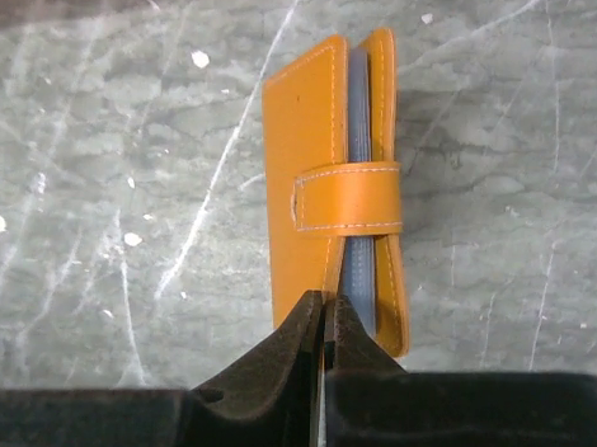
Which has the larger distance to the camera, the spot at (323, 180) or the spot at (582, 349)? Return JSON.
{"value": "spot at (582, 349)"}
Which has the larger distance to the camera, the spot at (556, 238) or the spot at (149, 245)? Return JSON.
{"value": "spot at (149, 245)"}
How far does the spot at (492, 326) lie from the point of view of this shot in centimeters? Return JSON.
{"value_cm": 22.6}
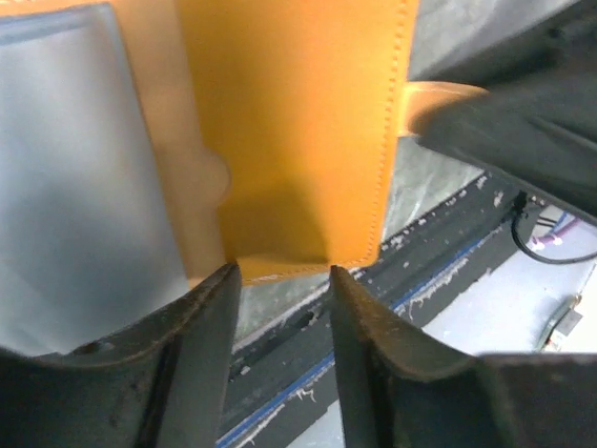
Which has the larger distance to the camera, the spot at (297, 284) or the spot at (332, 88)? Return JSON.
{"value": "spot at (297, 284)"}
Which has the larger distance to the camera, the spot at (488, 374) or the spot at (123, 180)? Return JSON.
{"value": "spot at (123, 180)"}
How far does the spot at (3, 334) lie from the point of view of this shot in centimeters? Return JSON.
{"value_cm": 11.7}
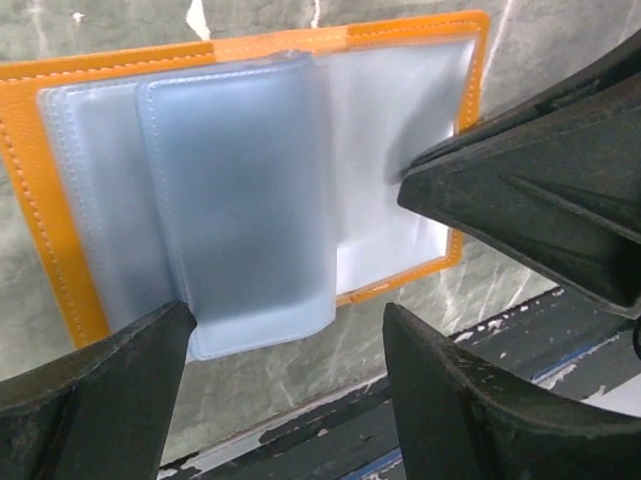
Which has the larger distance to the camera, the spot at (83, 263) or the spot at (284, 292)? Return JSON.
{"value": "spot at (284, 292)"}
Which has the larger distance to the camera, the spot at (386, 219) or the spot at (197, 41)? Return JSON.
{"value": "spot at (386, 219)"}
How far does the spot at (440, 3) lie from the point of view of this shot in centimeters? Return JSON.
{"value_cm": 16.9}
